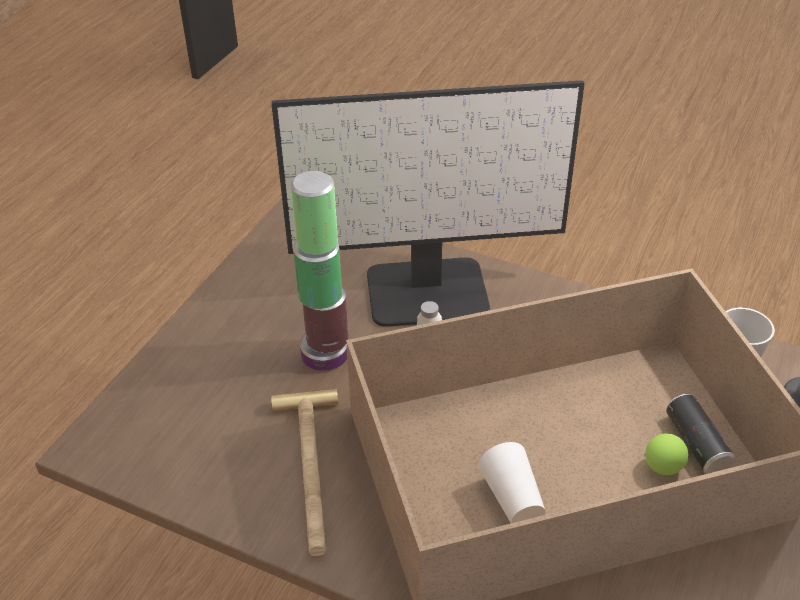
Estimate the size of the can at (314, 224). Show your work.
Real size ≈ 13.1 cm
Opposite edges: (311, 171), (317, 254)
Size in the image = √((317 - 311)² + (254 - 171)²) = 83 px
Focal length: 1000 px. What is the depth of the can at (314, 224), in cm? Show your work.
Depth = focal length × real size / size in the image = 1000 × 13.1 / 83 = 157.8 cm
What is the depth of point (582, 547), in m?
1.391
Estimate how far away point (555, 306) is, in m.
1.640
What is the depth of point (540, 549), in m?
1.363
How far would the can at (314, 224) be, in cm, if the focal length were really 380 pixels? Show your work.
Depth = focal length × real size / size in the image = 380 × 13.1 / 83 = 60.0 cm
